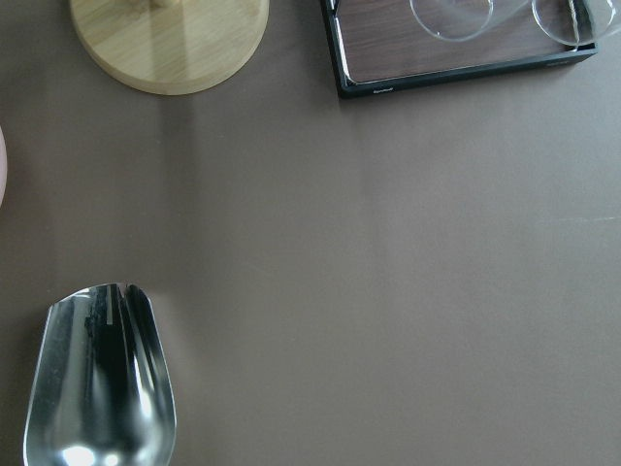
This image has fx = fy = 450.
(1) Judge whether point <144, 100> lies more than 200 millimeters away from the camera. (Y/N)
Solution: Y
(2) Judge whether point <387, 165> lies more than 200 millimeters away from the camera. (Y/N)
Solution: Y
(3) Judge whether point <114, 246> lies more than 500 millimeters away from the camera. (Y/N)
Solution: N
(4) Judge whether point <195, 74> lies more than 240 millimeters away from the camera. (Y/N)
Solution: Y
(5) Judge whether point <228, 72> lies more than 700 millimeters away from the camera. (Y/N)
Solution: N
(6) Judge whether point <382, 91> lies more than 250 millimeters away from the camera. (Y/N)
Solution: Y
